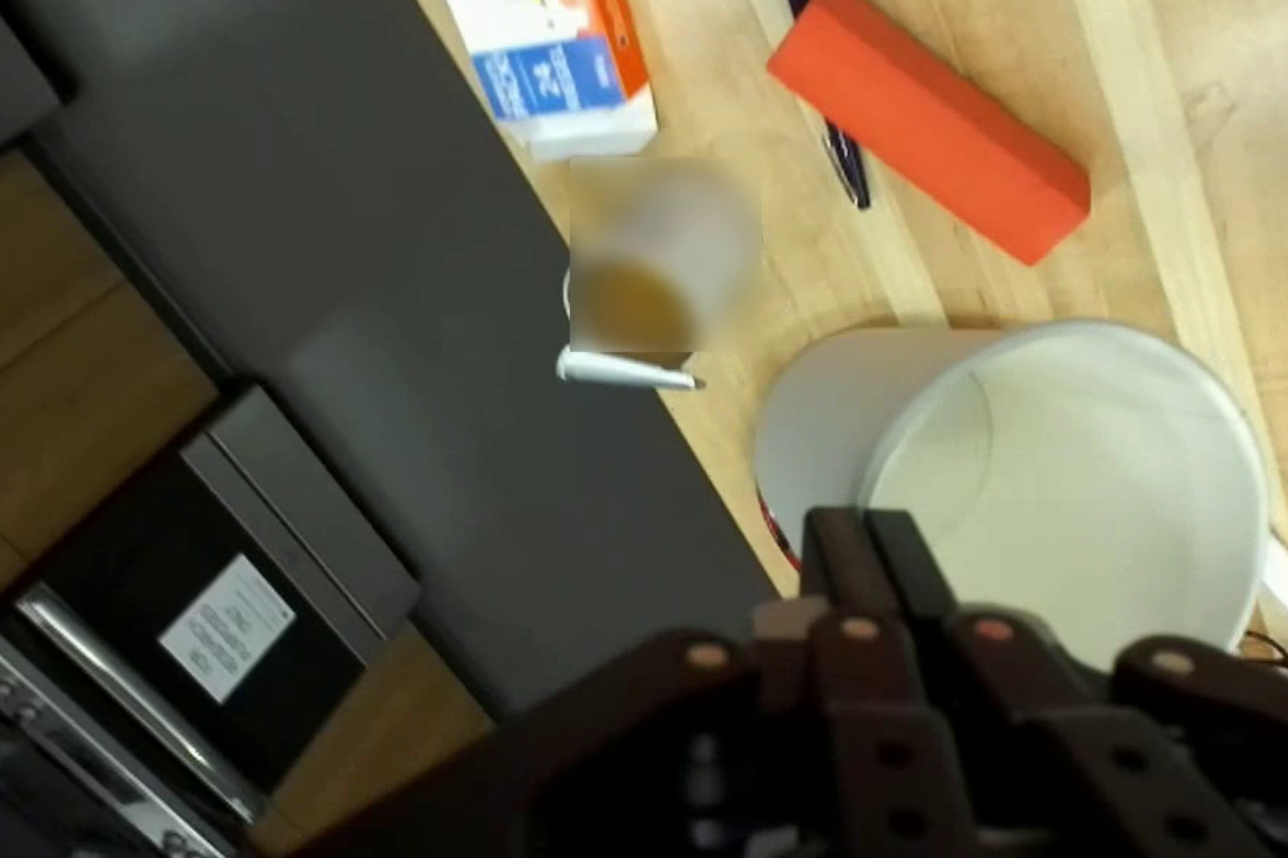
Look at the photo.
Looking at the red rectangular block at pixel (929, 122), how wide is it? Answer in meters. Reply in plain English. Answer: For the red rectangular block at pixel (929, 122), the width is 0.046 meters.
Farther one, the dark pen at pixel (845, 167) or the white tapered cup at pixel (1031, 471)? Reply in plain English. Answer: Between the dark pen at pixel (845, 167) and the white tapered cup at pixel (1031, 471), the one lying at greater depth is the dark pen.
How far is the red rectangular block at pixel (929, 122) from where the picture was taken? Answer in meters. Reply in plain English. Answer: From where the picture was taken, the red rectangular block at pixel (929, 122) is about 0.446 meters away.
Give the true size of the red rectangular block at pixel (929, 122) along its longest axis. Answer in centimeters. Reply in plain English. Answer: Measured end to end, the red rectangular block at pixel (929, 122) is approximately 14.7 centimeters.
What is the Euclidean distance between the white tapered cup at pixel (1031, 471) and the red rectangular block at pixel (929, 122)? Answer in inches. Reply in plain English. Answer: In the real scene, the white tapered cup at pixel (1031, 471) and the red rectangular block at pixel (929, 122) are separated by 10.0 inches, point to point.
